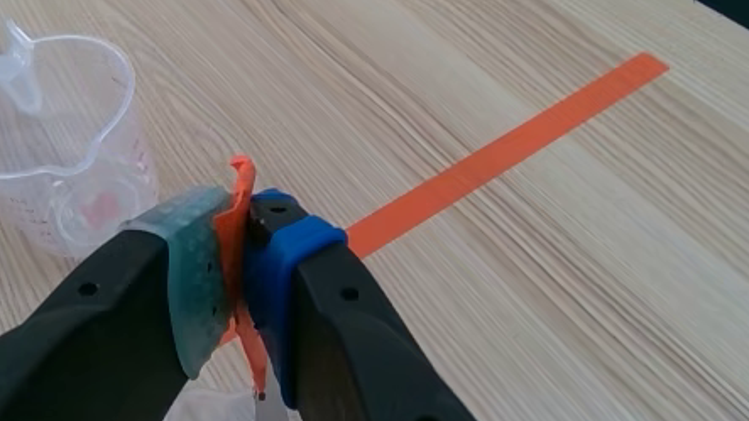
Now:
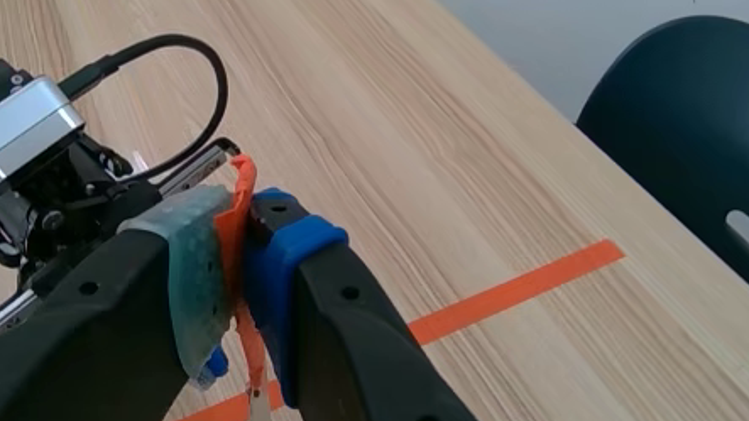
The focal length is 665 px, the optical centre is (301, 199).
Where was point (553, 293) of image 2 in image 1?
[589, 126]
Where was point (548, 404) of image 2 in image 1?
[610, 263]
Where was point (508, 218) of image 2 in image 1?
[513, 48]
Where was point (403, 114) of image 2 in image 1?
out of view
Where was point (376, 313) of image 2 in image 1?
on the gripper
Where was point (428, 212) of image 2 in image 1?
[412, 55]
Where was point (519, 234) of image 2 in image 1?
[532, 63]
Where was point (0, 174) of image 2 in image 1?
out of view
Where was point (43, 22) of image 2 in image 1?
out of view
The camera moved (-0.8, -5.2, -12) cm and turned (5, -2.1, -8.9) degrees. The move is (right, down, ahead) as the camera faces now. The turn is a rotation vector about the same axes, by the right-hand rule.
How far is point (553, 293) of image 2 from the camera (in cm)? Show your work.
Match in image 1: (589, 126)
Lens distortion: small
With the camera's turn undone = (589, 126) rotated by (-5, 2.1, 8.9) degrees = (621, 231)
Parallax in x = 621 - 553 = 68 px
Pixels from centre = 621 - 301 = 320 px
Depth = (focal length * move right - pixels from centre * move ahead) / parallax = (665 * (-0.8) - 320 * (-12)) / 68 = (-532 - (-3840)) / 68 = 3308 / 68 = 48.6 cm
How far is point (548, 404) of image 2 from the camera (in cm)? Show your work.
Match in image 1: (610, 263)
Lens distortion: small
With the camera's turn undone = (610, 263) rotated by (-5, 2.1, 8.9) degrees = (626, 375)
Parallax in x = 626 - 548 = 78 px
Pixels from centre = 626 - 301 = 325 px
Depth = (focal length * move right - pixels from centre * move ahead) / parallax = (665 * (-0.8) - 325 * (-12)) / 78 = (-532 - (-3900)) / 78 = 3368 / 78 = 43.2 cm
